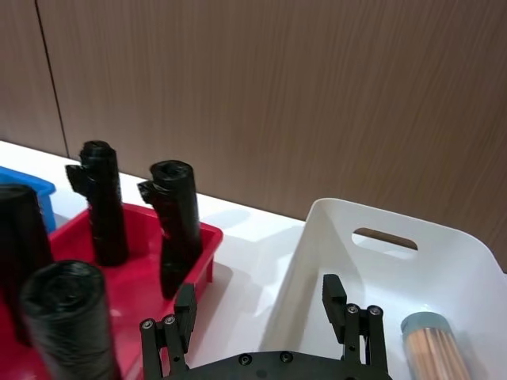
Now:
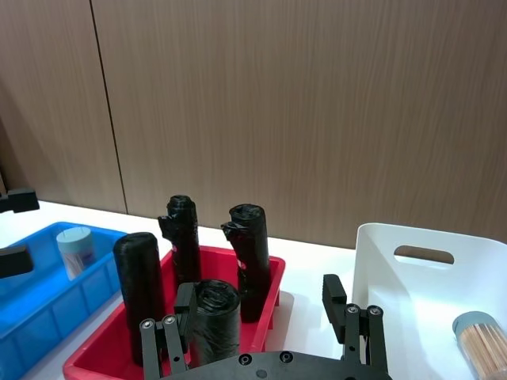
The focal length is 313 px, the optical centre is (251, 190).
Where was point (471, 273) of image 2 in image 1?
[434, 266]
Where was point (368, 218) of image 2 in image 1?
[333, 189]
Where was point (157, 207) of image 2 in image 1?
hidden
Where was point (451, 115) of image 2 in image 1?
[446, 77]
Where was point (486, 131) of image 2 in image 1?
[483, 102]
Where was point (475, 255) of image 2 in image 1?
[442, 247]
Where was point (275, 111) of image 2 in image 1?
[238, 50]
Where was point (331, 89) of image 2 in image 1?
[308, 27]
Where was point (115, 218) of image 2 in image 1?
[53, 160]
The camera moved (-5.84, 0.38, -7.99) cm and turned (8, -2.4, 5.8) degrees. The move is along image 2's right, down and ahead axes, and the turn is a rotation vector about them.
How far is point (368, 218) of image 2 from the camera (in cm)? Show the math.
Same point in image 1: (333, 189)
Lens distortion: small
Without the rotation = (333, 189) rotated by (-8, 2.4, -5.8) degrees = (350, 224)
Shift in x = 350 - 368 = -18 px
Pixels from centre = 350 - 251 = 99 px
Depth = (focal length * move right - pixels from centre * move ahead) / shift = (313 * (-5.84) - 99 * (-7.99)) / (-18) = (-1827.92 - (-791.01)) / (-18) = -1036.91 / (-18) = 57.6 cm
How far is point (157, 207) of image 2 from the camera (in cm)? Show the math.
Same point in image 1: hidden, so can't triangulate
Depth by eye ≈ 71.6 cm
